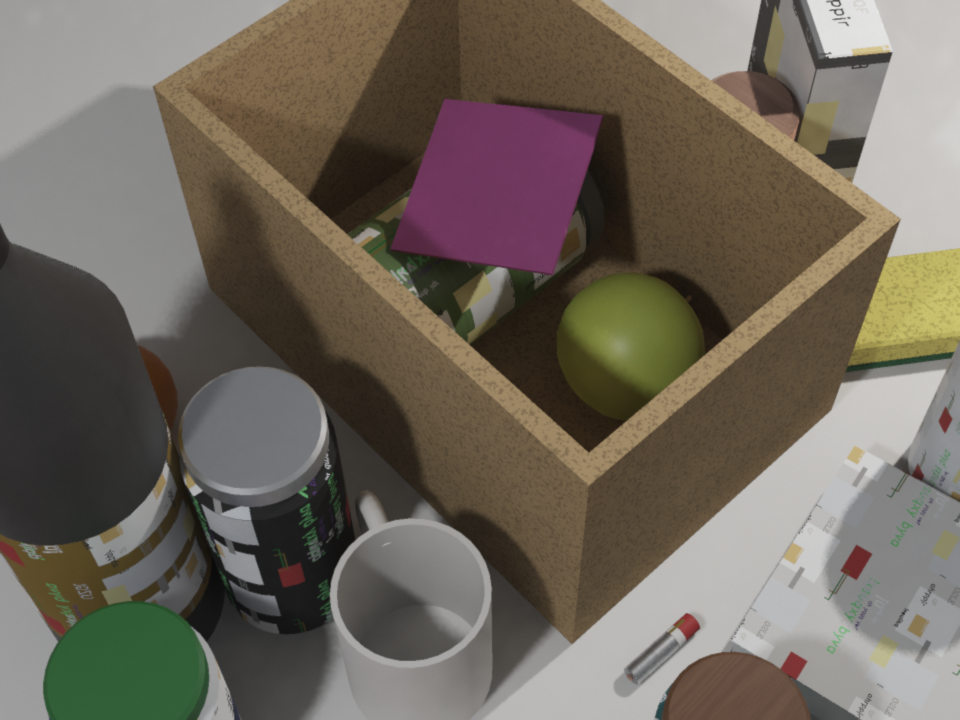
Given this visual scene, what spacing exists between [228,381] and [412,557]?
0.419 ft

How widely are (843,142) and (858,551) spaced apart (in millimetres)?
217

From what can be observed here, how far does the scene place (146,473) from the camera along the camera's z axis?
61.5 cm

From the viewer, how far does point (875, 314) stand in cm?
82.6

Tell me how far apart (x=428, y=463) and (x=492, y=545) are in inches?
2.06

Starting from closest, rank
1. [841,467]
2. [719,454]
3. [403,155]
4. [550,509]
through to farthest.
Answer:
[550,509], [719,454], [841,467], [403,155]

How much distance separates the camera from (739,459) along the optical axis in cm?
75.1

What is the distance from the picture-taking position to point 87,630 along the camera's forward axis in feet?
2.04

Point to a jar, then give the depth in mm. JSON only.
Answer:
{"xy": [268, 494], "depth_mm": 632}

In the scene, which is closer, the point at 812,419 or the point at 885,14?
the point at 812,419

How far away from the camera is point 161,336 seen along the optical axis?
0.85 metres

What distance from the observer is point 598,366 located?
76.5cm

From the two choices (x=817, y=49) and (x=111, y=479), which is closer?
(x=111, y=479)

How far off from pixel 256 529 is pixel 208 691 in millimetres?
71

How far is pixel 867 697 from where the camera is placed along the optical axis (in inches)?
27.66

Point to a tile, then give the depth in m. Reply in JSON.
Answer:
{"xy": [498, 185], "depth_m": 0.764}

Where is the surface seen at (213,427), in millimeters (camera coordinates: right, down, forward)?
(-115, 29, 645)

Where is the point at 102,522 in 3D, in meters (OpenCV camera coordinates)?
(-0.154, 0.066, 0.610)

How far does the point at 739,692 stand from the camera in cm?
62.0
